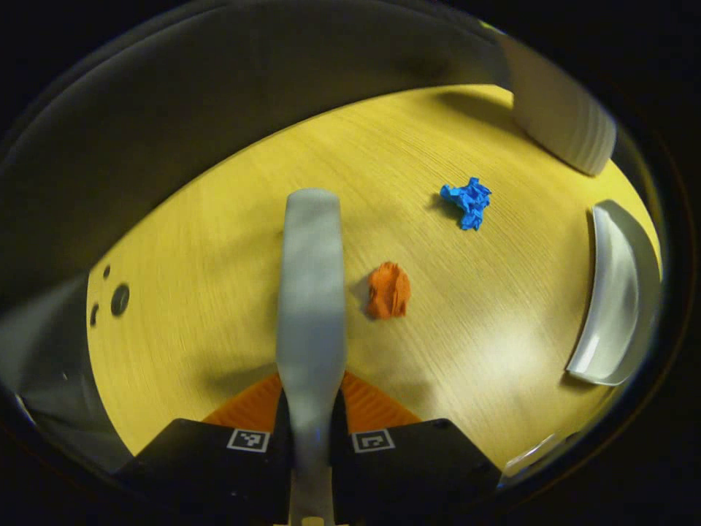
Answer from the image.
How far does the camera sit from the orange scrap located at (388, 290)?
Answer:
0.153 meters.
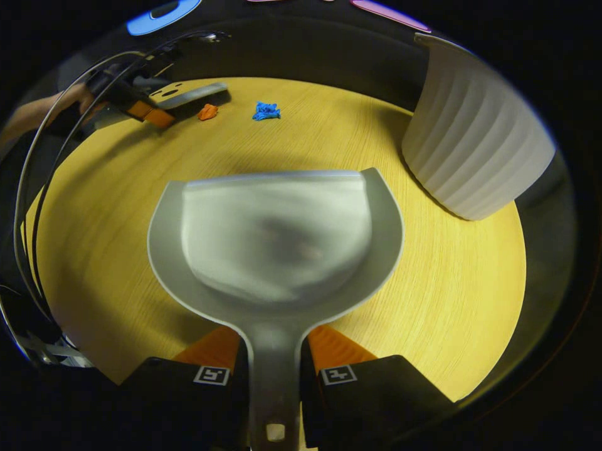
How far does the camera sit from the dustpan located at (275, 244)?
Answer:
0.164 meters.
